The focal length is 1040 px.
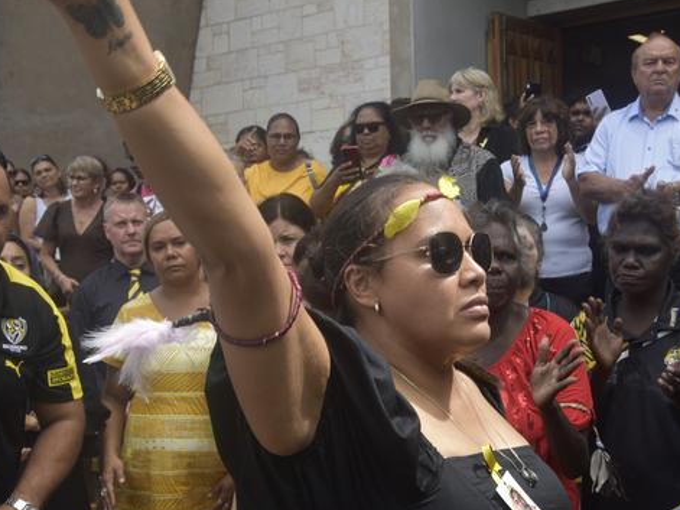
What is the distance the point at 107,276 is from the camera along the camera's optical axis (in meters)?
5.99

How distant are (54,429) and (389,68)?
7888 millimetres

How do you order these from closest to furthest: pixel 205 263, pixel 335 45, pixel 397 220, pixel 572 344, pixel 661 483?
pixel 205 263
pixel 397 220
pixel 572 344
pixel 661 483
pixel 335 45

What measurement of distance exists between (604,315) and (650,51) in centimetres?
272

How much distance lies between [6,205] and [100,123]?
9.97 metres

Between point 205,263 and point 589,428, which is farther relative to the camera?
point 589,428

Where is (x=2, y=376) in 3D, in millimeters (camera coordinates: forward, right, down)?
(3547, -1146, 411)

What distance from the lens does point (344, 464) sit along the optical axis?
1904 millimetres

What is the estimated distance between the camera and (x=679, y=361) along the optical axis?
3.95 meters

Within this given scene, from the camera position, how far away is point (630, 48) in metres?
14.0

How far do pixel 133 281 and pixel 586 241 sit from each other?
9.24 feet

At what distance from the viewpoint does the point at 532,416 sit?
12.3 feet

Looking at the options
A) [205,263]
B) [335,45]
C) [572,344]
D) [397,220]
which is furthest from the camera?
[335,45]

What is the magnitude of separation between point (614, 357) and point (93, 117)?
1030 cm

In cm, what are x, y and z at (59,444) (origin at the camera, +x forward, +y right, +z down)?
(374, -100, 68)

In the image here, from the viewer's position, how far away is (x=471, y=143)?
6856 millimetres

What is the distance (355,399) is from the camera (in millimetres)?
1875

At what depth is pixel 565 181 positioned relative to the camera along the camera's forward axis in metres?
6.62

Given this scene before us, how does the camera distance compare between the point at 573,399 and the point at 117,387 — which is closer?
the point at 573,399

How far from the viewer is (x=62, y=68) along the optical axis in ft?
43.3

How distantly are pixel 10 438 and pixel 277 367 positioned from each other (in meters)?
2.22

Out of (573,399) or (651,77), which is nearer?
(573,399)

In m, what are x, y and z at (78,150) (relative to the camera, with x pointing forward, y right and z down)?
(13.21, -3.30, -1.31)
